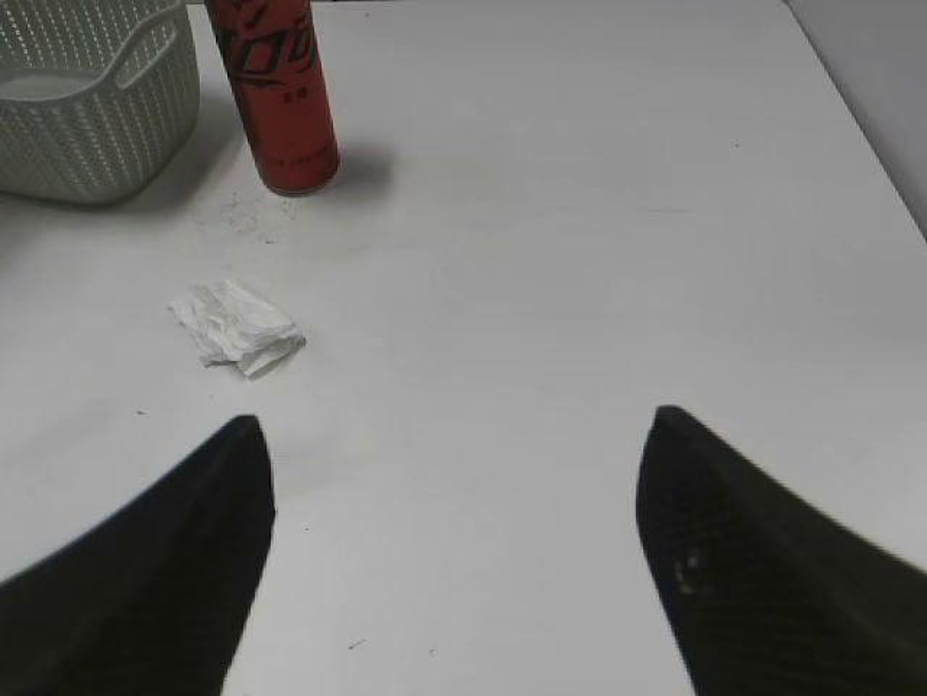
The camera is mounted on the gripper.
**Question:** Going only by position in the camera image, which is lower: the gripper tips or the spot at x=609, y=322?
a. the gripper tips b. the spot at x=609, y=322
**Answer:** a

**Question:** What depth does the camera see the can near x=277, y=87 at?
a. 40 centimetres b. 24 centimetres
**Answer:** a

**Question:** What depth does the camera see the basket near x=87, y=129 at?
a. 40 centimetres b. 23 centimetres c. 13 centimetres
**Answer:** a

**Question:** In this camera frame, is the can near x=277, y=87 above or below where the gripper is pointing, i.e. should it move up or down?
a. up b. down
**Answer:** a

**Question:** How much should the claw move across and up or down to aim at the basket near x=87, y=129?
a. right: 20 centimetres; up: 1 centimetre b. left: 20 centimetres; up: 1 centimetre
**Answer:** b

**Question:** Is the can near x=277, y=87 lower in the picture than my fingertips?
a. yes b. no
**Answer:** b

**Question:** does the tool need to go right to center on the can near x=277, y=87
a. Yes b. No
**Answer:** b

